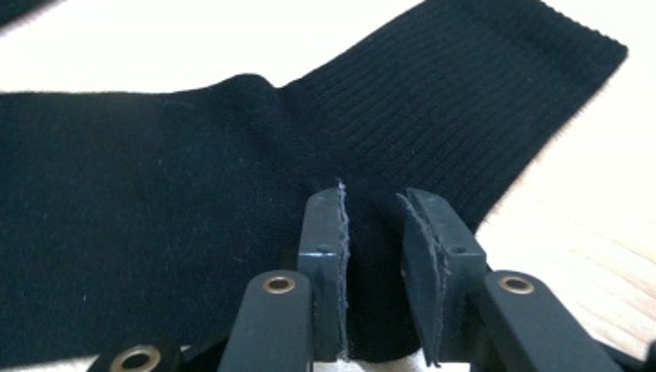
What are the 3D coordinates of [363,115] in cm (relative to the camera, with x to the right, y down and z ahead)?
(1.1, -2.1, 12.0)

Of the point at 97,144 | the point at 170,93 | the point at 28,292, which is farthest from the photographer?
the point at 170,93

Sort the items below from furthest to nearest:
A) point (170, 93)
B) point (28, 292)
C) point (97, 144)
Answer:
point (170, 93) → point (97, 144) → point (28, 292)

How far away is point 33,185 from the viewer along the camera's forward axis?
0.103 m

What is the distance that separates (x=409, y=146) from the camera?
113 mm

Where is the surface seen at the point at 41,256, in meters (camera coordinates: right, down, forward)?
(-0.068, 0.017, 0.094)

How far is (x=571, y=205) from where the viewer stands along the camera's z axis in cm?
12.1

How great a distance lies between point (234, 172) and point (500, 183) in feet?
0.251

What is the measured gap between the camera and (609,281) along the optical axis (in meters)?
0.110

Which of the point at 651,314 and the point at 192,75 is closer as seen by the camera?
the point at 651,314

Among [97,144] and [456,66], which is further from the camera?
[456,66]

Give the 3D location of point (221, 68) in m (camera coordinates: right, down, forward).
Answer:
(-0.038, -0.042, 0.145)

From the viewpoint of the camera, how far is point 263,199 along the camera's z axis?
0.336ft

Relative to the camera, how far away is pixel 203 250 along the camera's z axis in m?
0.096

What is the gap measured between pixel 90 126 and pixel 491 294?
4.48 inches

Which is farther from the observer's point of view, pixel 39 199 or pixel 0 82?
pixel 0 82

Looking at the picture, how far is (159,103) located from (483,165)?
100 mm

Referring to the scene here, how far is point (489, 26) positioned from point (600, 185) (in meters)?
0.073

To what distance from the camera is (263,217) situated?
10.0 cm

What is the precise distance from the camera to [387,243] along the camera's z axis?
0.318 feet

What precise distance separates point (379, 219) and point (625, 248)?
0.078 metres

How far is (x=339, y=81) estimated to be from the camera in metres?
0.130

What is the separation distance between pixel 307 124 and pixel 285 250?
41 millimetres
